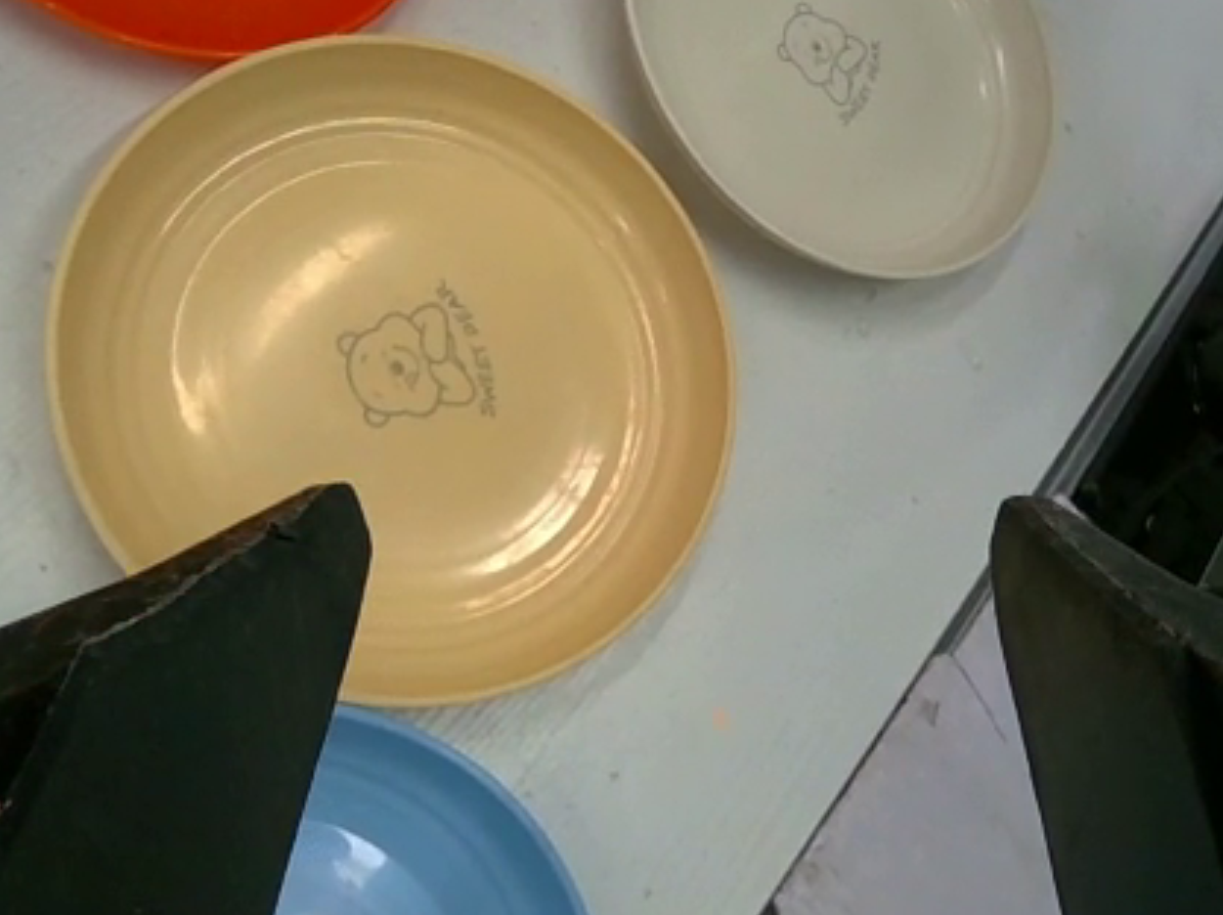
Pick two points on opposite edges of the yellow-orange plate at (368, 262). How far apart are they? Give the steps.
True size ≈ 19.5 cm
Edge pixels: (98, 185), (694, 538)
Size in pixels = √((694 − 98)² + (538 − 185)²) = 693 px
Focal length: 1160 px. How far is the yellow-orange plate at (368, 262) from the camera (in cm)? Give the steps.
Depth = focal length × true size ÷ size in pixels = 1160 × 19.5 ÷ 693 = 32.6 cm
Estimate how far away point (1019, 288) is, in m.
0.486
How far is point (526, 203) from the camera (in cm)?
37.9
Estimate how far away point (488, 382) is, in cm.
36.2
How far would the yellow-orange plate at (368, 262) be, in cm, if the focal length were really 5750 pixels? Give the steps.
Depth = focal length × true size ÷ size in pixels = 5750 × 19.5 ÷ 693 = 161.8 cm
